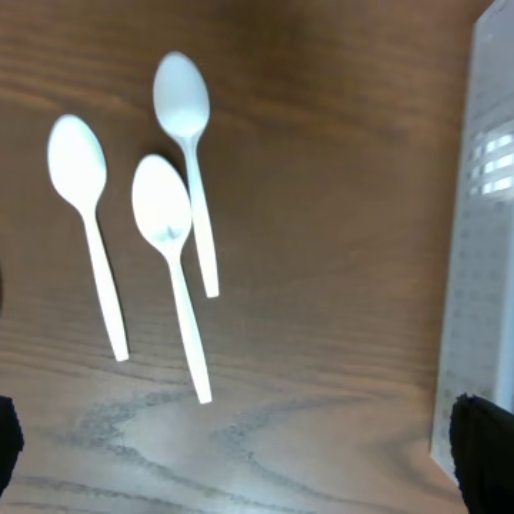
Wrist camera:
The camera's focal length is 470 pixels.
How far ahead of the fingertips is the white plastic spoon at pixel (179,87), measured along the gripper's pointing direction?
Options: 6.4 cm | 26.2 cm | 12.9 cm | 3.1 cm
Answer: 26.2 cm
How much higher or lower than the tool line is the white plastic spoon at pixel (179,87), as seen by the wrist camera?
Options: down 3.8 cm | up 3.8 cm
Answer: up 3.8 cm
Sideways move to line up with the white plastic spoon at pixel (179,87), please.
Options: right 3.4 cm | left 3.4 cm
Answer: left 3.4 cm
